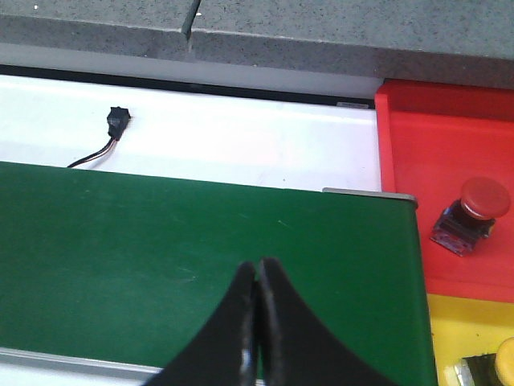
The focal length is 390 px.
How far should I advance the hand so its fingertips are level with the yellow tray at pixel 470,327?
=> In the pointing direction, the distance still to close between the jaws and the yellow tray at pixel 470,327 is 18cm.
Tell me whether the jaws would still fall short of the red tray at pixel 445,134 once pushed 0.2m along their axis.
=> yes
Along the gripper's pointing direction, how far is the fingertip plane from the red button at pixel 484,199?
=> Ignoring sideways offset, the red button at pixel 484,199 is ahead of the fingertips along the gripper's pointing direction by 20cm.
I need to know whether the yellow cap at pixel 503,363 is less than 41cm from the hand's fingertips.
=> yes
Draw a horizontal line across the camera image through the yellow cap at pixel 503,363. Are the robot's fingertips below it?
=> No.
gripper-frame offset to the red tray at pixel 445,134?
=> The TCP reaches the red tray at pixel 445,134 after a tool-frame translation of 22cm right, 4cm down and 36cm forward.
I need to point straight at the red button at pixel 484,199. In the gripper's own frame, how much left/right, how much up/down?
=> In the gripper's own frame, pointing the fingers straight at the red button at pixel 484,199 calls for a shift of 18cm right and 5cm down.
